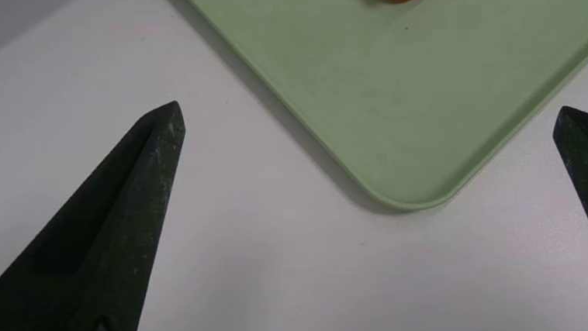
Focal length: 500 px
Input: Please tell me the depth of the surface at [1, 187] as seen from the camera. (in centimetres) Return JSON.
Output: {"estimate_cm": 26.7}
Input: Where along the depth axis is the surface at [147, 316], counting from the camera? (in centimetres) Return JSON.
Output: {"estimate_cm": 25.2}
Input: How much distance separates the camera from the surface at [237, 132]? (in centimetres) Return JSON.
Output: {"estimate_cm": 27.5}
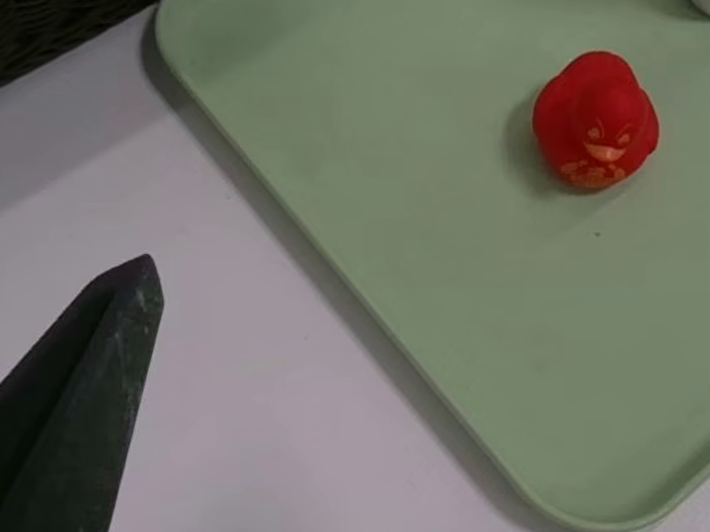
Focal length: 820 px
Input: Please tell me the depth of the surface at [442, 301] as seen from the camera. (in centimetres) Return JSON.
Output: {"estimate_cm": 28.9}
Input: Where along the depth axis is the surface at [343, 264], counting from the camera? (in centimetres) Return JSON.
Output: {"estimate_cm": 29.5}
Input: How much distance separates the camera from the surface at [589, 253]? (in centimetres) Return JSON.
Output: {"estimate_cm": 29.7}
